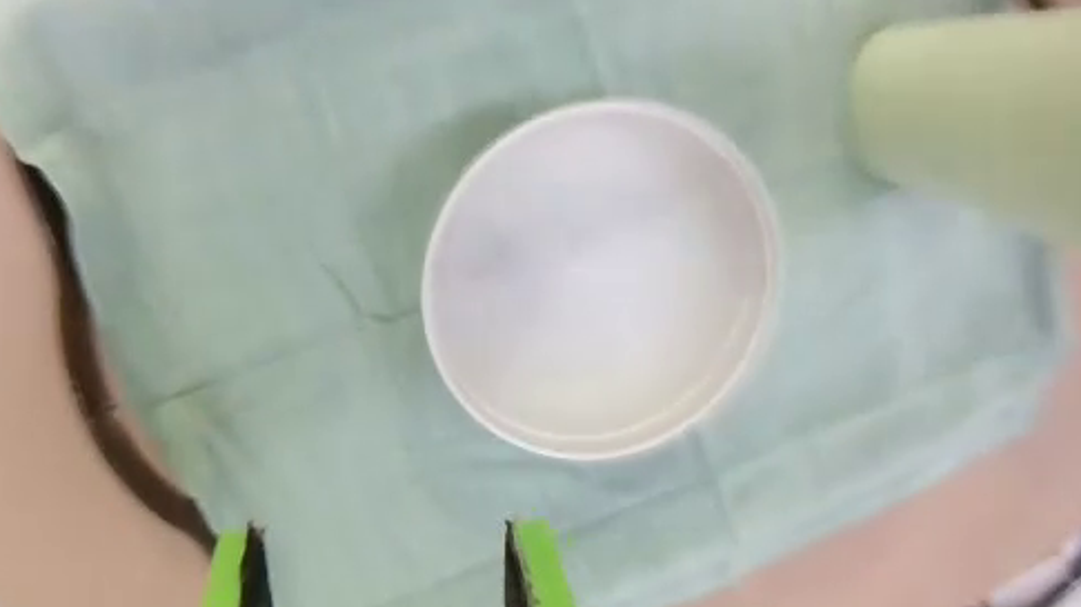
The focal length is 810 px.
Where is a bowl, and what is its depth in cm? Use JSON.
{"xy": [601, 279], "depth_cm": 29.4}
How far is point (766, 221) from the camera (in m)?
0.282
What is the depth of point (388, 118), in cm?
26.8
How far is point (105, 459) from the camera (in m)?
0.263
